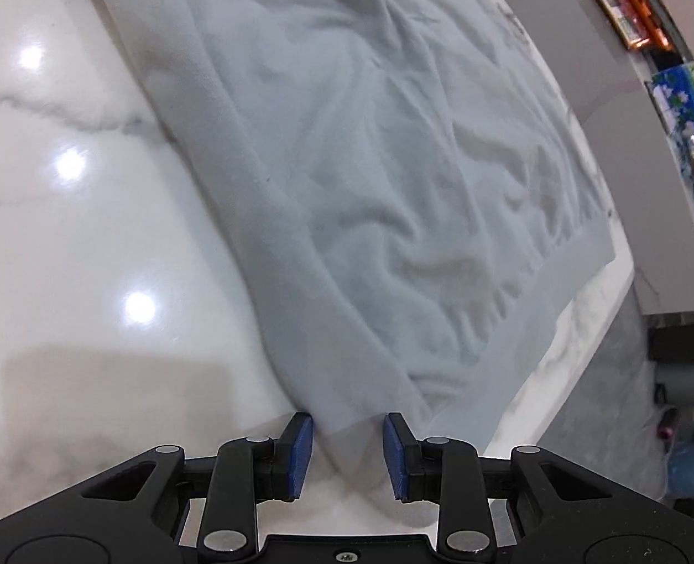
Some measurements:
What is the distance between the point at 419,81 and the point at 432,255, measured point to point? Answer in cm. about 8.7 cm
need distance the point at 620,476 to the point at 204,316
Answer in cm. about 150.4 cm
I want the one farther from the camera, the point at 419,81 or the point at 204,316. the point at 419,81
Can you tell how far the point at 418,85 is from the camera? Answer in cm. about 18.0 cm
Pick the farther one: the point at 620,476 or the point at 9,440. the point at 620,476
